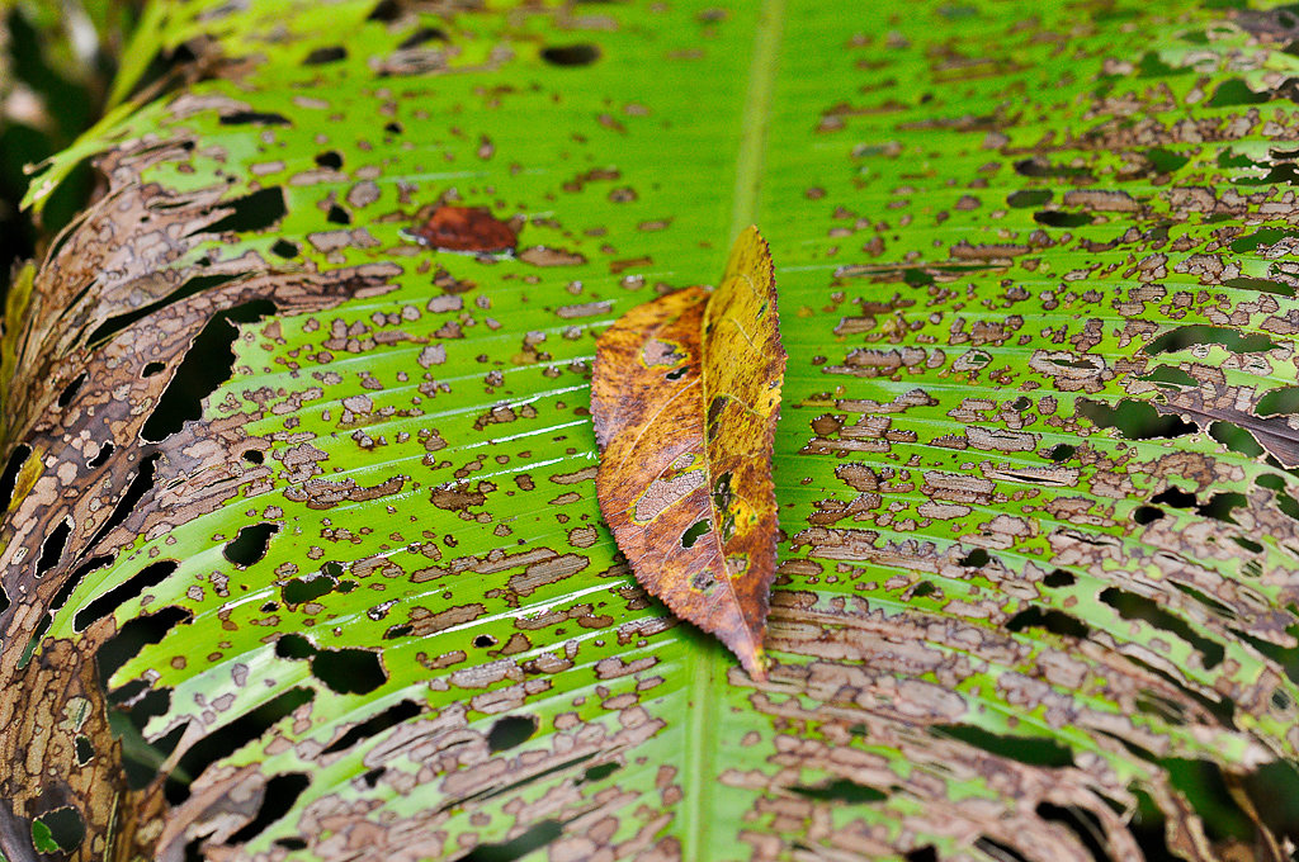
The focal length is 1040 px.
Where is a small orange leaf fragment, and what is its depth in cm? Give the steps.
Location: (697, 445)
Edge pixels: (736, 244), (751, 676)
Span in pixels = √((751 − 736)² + (676 − 244)²) = 432 px
Physical span ≈ 7.0 cm
Distance from the camera = focal length × physical span / span in pixels = 1040 × 7.0 / 432 = 16.9 cm
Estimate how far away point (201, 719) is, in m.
0.156
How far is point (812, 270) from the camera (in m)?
0.209
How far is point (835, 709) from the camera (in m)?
0.150
